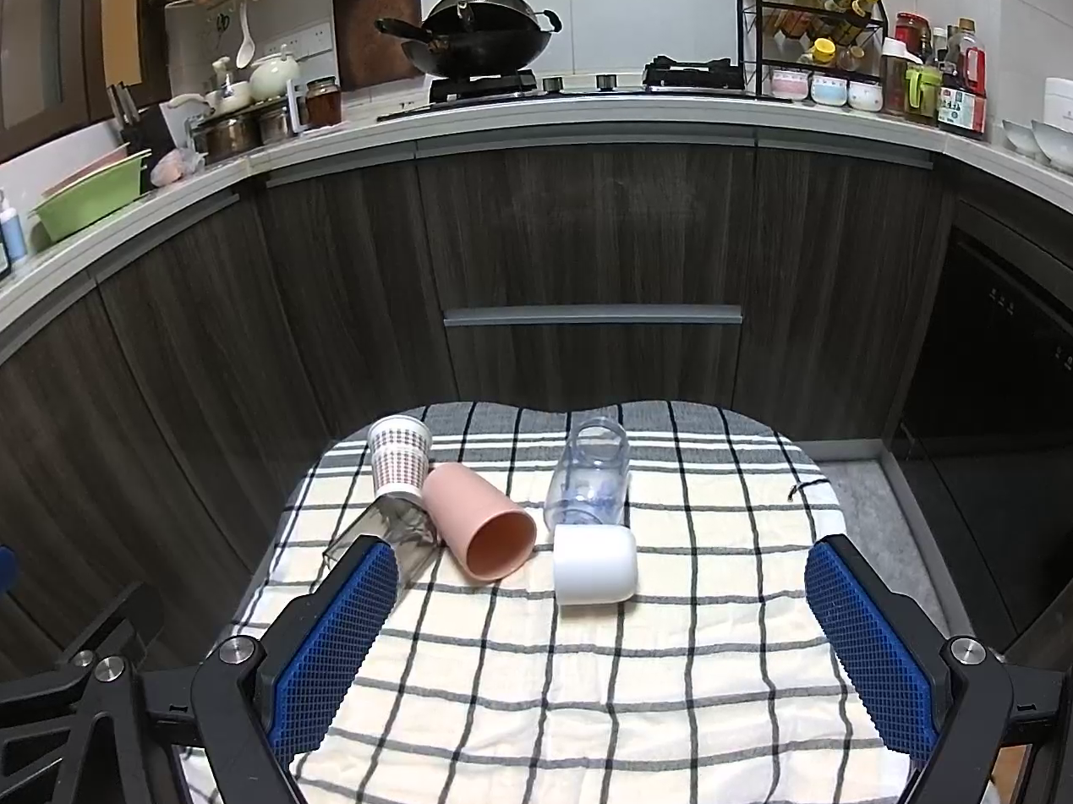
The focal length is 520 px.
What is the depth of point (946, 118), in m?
0.755
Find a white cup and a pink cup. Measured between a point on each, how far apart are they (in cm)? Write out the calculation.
White cup: pixel (593, 555), depth ≈ 39.4 cm
Pink cup: pixel (472, 537), depth ≈ 40.6 cm
Offset in the image plane ≈ 10.0 cm
Depth offset = 40.6 - 39.4 = 1.2 cm
Straight-line distance = √(offset in the image plane² + depth offset²) = √(10.0² + 1.2²) = 10.1 cm
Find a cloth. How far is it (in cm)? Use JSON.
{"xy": [678, 746], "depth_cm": 31.1}
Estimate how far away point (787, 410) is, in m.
1.111
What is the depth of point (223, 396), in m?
0.813
